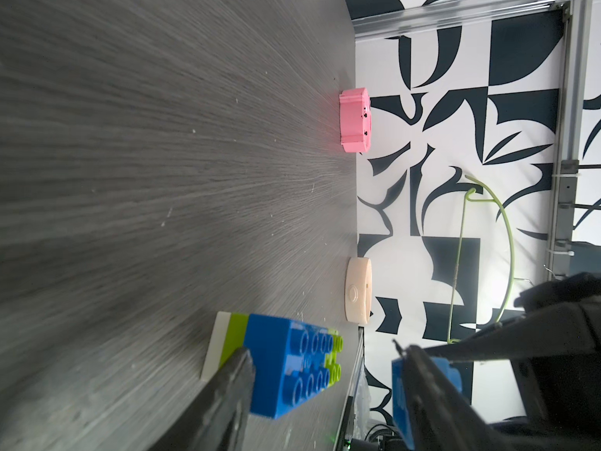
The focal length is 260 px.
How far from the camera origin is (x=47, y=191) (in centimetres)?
7.9

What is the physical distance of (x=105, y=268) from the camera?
3.73 inches

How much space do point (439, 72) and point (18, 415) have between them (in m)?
0.736

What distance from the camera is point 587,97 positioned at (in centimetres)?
47.1

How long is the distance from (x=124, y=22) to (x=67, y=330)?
0.098 m

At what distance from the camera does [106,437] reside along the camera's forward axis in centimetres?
9.8

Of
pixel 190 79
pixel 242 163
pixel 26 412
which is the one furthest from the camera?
pixel 242 163

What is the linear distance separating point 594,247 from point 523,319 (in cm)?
61.5

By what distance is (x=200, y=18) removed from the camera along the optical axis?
0.424 ft

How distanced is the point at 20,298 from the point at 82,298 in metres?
0.015

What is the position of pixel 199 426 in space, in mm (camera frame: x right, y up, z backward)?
(-23, -44, -64)

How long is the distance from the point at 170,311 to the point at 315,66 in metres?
0.292

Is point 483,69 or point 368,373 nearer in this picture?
point 483,69

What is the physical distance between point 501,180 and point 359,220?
0.339m

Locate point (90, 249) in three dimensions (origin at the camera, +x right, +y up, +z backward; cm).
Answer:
(-6.7, -0.7, -9.1)

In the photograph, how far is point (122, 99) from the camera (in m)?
0.097

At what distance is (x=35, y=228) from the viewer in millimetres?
78

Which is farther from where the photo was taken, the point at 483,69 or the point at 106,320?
the point at 483,69

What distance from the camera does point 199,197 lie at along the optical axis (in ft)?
0.439

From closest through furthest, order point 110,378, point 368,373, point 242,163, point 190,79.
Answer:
1. point 110,378
2. point 190,79
3. point 242,163
4. point 368,373

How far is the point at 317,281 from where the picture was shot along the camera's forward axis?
1.099ft

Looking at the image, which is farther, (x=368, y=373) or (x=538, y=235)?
(x=368, y=373)

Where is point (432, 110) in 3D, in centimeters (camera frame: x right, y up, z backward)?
(31.5, 25.6, -58.3)
